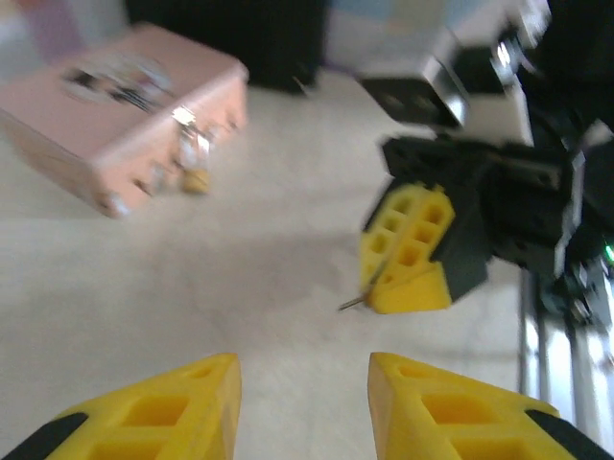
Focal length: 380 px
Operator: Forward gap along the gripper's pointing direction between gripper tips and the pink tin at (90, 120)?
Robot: ~334 mm
